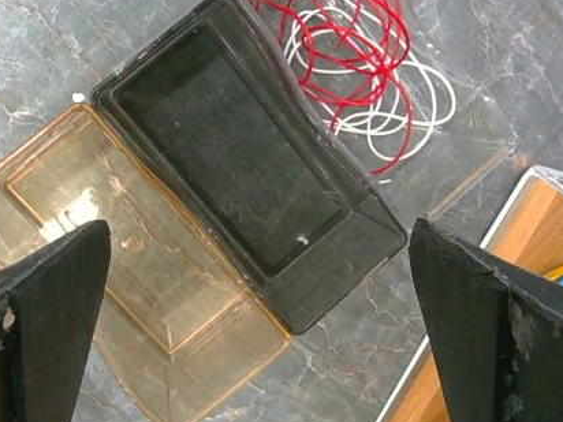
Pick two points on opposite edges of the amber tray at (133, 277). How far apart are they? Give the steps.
Physical size ≈ 16.1 cm
Edges: (9, 155), (230, 394)
Size in pixels = √((230 - 9)² + (394 - 155)²) = 326 px
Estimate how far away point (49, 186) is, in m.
0.298
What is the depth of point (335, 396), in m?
0.364
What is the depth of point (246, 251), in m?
0.330
